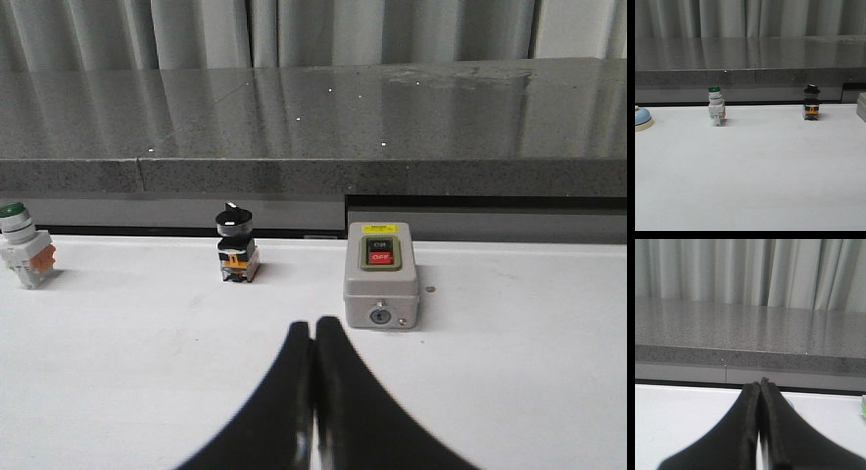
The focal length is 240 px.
The spot at (779, 416) is at a depth of 8.6 cm.
Comparing the spot at (725, 297) and the spot at (759, 354), the more distant object is the spot at (725, 297).
The range offset of the spot at (710, 256) beyond the spot at (732, 387) is 52.3 cm.
The camera sees the spot at (686, 369) at a depth of 54.1 cm.
In this image, the depth of the spot at (661, 394) is roughly 51.4 cm.
